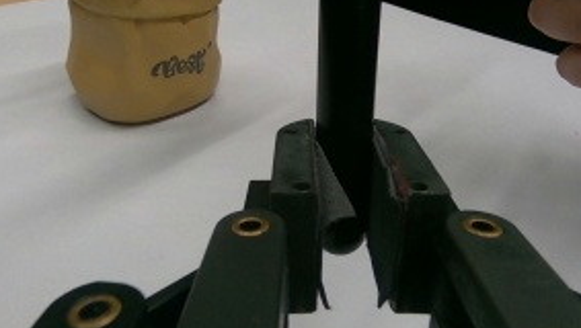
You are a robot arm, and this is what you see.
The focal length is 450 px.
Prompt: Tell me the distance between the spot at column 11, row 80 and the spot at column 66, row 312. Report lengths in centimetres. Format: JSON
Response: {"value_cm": 25.7}

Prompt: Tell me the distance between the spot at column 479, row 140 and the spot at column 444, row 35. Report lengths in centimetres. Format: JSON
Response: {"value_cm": 19.6}

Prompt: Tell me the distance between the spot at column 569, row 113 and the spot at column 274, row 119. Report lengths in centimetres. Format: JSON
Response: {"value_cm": 23.1}

